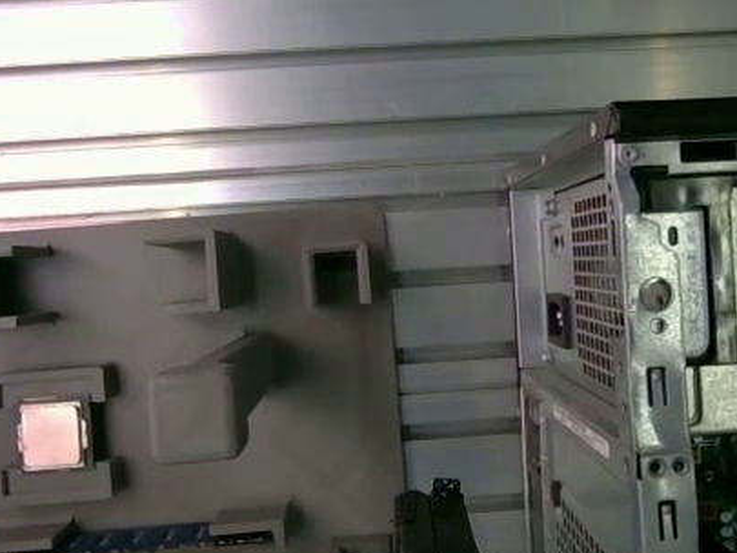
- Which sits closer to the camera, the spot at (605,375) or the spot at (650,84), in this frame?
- the spot at (605,375)
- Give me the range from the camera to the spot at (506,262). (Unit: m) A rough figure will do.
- approximately 0.38 meters
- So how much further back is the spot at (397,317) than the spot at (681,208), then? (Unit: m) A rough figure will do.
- approximately 0.17 meters
